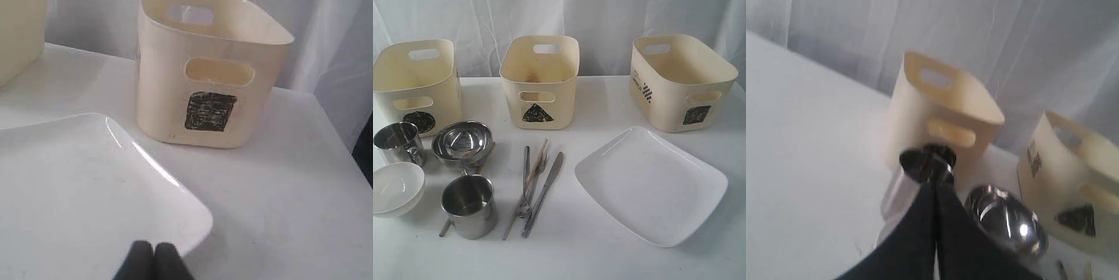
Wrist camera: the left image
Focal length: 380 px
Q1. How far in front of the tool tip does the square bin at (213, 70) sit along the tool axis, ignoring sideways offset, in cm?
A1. 36.6 cm

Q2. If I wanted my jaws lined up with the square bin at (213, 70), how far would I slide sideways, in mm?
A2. Right by 76 mm

